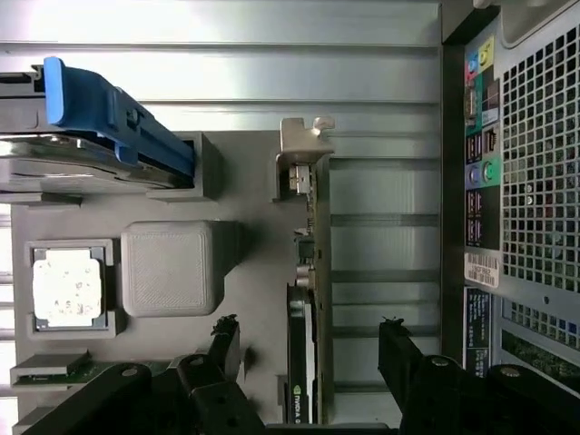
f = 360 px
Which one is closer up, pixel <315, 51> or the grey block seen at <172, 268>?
The grey block seen at <172, 268> sits closer.

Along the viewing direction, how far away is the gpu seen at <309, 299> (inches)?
About 6.9 in from the camera.

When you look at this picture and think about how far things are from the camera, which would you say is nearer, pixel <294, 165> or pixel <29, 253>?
Pixel <294, 165> sits closer.

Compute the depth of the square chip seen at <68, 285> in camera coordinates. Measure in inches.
It's 9.0 in away.

